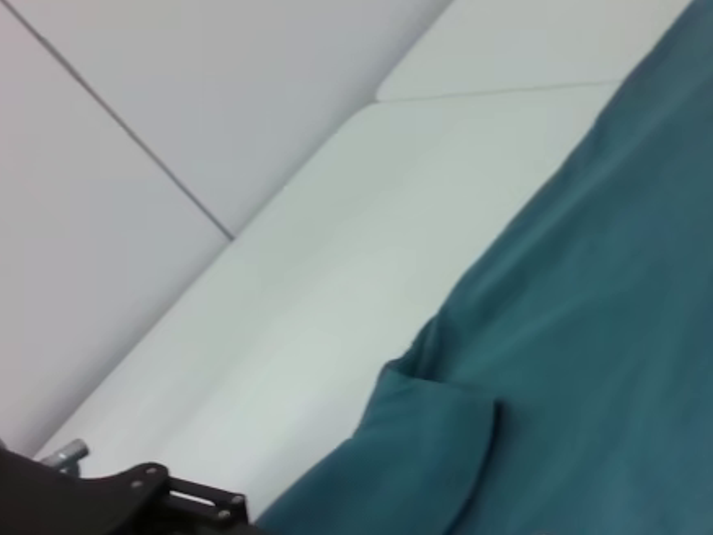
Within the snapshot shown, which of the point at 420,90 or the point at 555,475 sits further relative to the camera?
the point at 420,90

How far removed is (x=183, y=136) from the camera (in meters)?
0.895

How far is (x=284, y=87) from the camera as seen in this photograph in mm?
934

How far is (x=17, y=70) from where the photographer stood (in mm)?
824

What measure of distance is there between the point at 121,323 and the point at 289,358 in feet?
0.879

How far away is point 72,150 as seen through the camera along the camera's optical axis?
0.852m

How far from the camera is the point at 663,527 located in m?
0.366

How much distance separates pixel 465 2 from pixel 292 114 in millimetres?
197

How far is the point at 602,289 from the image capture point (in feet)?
1.617

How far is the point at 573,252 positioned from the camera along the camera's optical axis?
532 millimetres

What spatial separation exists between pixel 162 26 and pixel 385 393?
486 mm

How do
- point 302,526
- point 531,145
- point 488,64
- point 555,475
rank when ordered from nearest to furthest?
1. point 555,475
2. point 302,526
3. point 531,145
4. point 488,64

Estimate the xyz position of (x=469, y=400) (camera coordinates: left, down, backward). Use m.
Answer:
(-0.055, 0.065, -0.478)

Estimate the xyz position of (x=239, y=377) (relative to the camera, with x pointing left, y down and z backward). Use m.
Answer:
(0.084, 0.079, -0.706)

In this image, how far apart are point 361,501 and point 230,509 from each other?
96mm

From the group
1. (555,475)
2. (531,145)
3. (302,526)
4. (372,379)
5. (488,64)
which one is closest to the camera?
(555,475)

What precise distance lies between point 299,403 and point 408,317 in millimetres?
89

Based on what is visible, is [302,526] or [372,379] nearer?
[302,526]

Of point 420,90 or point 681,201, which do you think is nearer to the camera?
point 681,201

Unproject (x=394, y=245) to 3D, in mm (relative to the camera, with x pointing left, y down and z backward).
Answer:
(-26, -15, -694)

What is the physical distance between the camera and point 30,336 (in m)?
0.855

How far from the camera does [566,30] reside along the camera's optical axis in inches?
29.97

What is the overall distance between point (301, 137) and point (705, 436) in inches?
24.56
